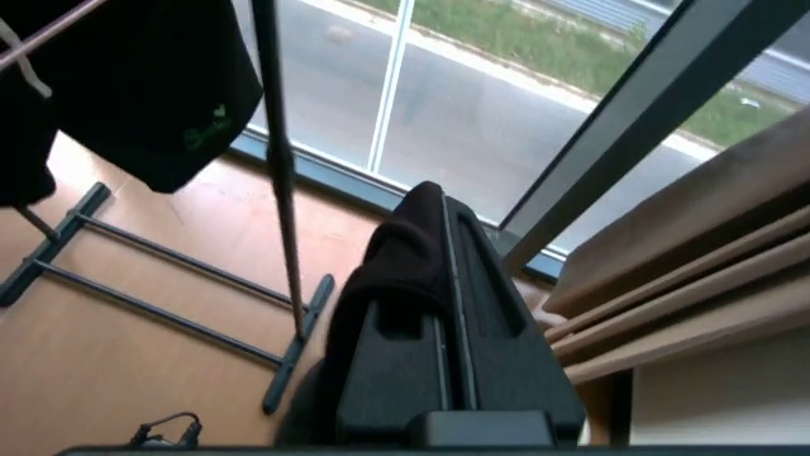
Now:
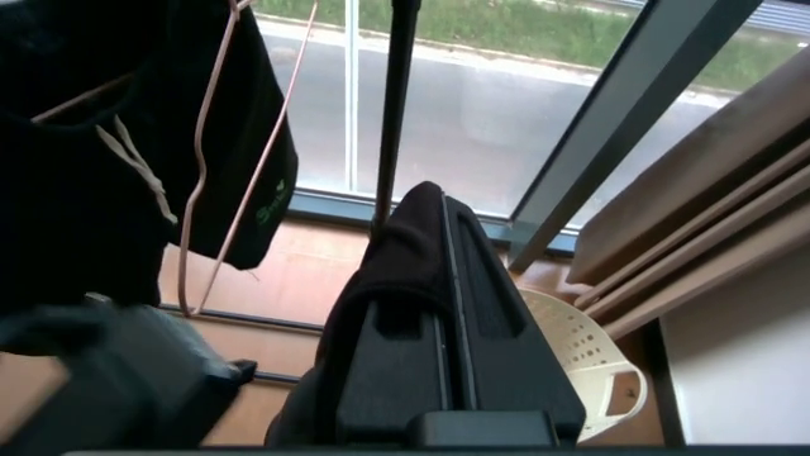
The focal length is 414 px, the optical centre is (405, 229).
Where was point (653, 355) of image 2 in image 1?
[618, 410]
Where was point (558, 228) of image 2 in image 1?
[540, 247]
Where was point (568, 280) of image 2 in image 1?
[545, 307]
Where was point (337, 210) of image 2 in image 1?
[318, 176]
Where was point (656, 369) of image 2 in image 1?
[616, 427]
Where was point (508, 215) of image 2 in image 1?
[497, 224]
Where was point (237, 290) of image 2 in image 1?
[192, 232]
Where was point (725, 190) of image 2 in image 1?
[732, 235]
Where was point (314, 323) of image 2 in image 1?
[263, 286]
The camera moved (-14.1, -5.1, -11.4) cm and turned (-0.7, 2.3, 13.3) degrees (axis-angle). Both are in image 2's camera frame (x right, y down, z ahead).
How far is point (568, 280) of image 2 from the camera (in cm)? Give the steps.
Match in image 1: (545, 307)
Lens distortion: small
With the camera's turn undone = (545, 307) rotated by (0.7, -2.3, -13.3) degrees = (540, 269)
Parallax in x = 540 − 568 = -28 px
Pixels from centre = 540 − 405 = 135 px
Depth = (focal length × move right − pixels from centre × move ahead) / parallax = (414 × (-14.1) − 135 × (-11.4)) / (-28) = (-5837.4 − (-1539)) / (-28) = -4298.4 / (-28) = 153.5 cm
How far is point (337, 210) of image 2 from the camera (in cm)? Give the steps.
Match in image 1: (318, 176)
Lens distortion: small
With the camera's turn undone = (318, 176) rotated by (0.7, -2.3, -13.3) degrees = (290, 194)
Parallax in x = 290 − 337 = -47 px
Pixels from centre = 290 − 405 = -115 px
Depth = (focal length × move right − pixels from centre × move ahead) / parallax = (414 × (-14.1) − (-115) × (-11.4)) / (-47) = (-5837.4 − 1311) / (-47) = -7148.4 / (-47) = 152.1 cm
